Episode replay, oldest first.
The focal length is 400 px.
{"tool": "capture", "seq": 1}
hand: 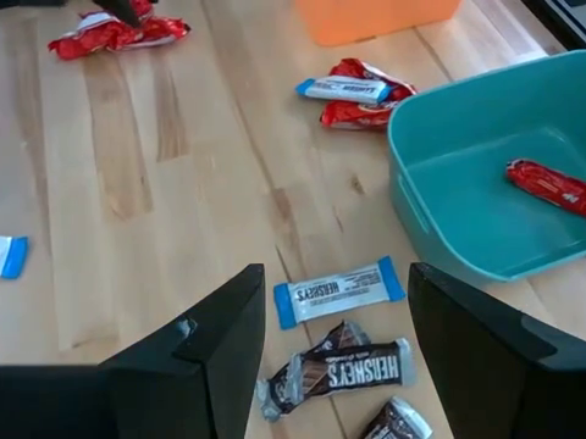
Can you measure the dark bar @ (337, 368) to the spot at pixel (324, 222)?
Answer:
about 4.7 inches
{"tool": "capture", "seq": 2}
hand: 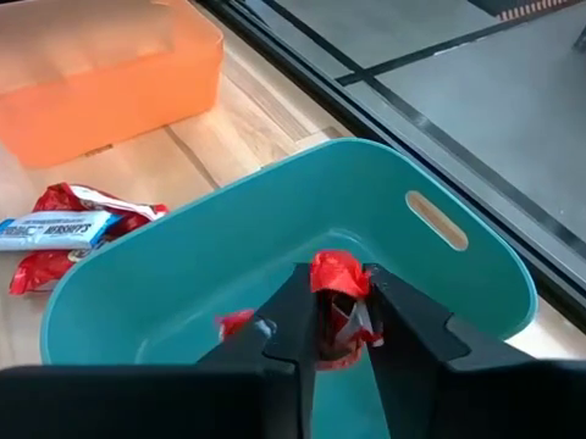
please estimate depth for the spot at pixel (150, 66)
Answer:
about 11.7 inches
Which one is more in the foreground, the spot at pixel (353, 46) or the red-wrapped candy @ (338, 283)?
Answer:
the red-wrapped candy @ (338, 283)
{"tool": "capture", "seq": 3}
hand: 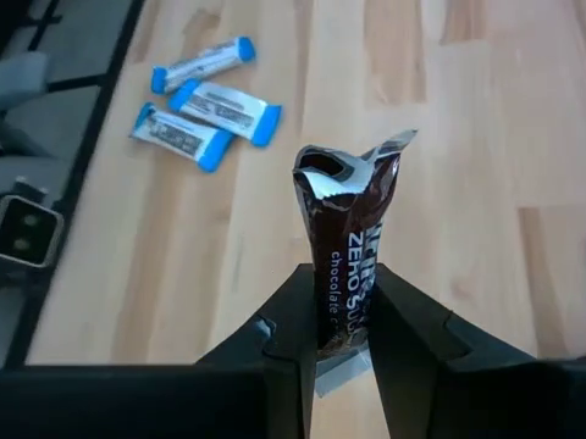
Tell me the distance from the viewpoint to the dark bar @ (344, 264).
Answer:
about 3.2 inches
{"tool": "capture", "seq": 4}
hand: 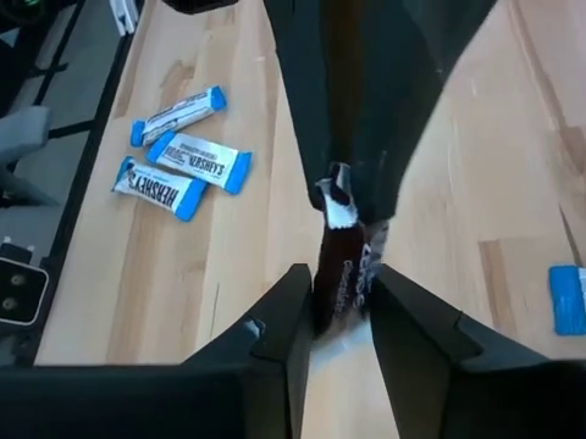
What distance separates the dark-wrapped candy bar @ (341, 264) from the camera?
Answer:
about 3.3 inches
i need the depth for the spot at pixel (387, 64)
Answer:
about 2.7 inches
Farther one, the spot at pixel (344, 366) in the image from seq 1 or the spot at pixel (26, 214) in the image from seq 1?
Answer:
the spot at pixel (26, 214) in the image from seq 1
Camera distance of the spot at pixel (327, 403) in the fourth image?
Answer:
about 8.3 inches
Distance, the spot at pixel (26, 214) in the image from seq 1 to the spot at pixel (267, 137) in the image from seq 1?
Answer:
about 8.6 inches
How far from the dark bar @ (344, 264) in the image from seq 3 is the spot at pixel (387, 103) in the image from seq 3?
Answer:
about 8.4 inches
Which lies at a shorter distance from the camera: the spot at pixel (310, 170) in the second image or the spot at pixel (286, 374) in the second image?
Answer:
the spot at pixel (286, 374) in the second image
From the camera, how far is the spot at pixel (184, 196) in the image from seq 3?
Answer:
about 11.5 inches
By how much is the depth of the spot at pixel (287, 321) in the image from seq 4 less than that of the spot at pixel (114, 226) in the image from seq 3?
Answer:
9.1 inches
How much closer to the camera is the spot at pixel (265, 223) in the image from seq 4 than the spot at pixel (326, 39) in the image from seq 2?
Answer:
69.6 inches
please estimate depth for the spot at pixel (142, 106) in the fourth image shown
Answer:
about 15.3 inches
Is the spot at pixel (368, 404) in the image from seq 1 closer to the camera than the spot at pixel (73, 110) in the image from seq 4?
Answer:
yep
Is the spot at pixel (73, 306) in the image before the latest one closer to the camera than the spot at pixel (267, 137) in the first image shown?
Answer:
yep
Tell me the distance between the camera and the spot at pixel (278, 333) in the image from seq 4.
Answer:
about 2.7 inches
